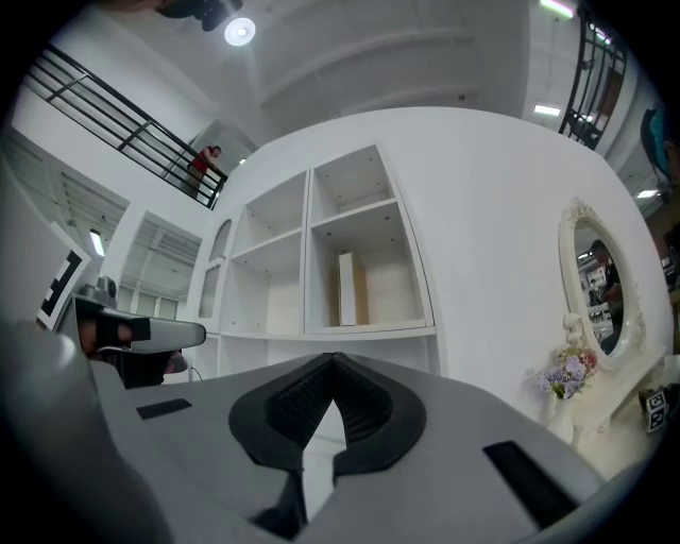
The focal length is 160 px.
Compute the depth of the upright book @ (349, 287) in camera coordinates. Roughly 44.6 centimeters.
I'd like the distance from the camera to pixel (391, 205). Roughly 39.2 centimeters.
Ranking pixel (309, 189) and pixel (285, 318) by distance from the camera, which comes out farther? Pixel (285, 318).
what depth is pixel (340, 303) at Roughly 44.4 centimeters.
